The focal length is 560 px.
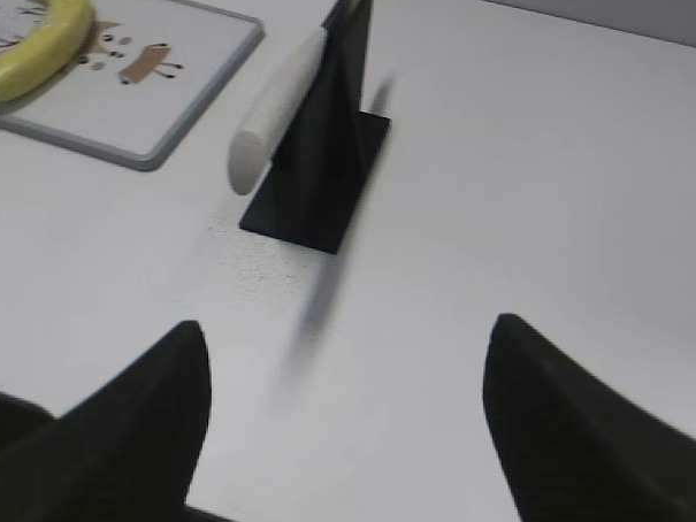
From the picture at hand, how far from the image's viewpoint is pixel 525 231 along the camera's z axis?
1.406 ft

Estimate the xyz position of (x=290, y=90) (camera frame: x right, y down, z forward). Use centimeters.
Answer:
(-3.0, -8.9, 29.4)

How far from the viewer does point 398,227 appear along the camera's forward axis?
42.8cm

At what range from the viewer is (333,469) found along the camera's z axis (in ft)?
1.068

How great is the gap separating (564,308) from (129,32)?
1.528 feet

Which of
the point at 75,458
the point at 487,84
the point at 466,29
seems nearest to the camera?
the point at 75,458

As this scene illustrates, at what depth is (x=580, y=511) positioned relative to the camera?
7.9 cm

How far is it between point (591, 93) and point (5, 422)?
530 millimetres

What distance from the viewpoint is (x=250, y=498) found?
0.316 metres

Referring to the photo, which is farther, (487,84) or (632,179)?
(487,84)

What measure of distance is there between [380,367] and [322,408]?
0.045 metres

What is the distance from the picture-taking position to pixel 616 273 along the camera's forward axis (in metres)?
0.410

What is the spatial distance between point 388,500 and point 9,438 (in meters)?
0.218

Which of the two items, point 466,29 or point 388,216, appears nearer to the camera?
point 388,216

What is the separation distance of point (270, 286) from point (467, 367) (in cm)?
14.3

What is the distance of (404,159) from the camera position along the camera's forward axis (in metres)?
0.469

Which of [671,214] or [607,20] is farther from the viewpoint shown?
[607,20]

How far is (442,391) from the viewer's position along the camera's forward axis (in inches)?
13.95

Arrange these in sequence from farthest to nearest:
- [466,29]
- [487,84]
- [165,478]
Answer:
[466,29] → [487,84] → [165,478]

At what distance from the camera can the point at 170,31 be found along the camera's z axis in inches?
21.64

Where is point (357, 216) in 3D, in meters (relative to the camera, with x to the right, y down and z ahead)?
(0.007, -0.034, 0.432)

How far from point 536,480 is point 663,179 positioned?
445 mm

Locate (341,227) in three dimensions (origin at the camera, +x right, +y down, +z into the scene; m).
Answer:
(-0.005, -0.025, 0.421)
